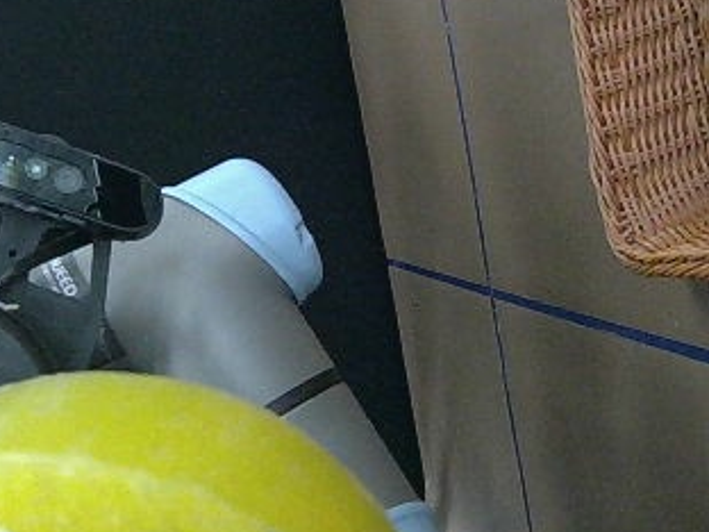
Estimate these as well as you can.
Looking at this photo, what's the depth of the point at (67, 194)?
34.8 centimetres
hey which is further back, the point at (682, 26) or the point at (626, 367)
The point at (626, 367)
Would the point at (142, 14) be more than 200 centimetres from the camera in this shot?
No
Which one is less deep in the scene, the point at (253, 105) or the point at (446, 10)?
The point at (446, 10)
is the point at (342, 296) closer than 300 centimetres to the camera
Yes
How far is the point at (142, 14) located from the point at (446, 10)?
50.2 centimetres
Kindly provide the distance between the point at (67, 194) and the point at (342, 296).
108.7 centimetres
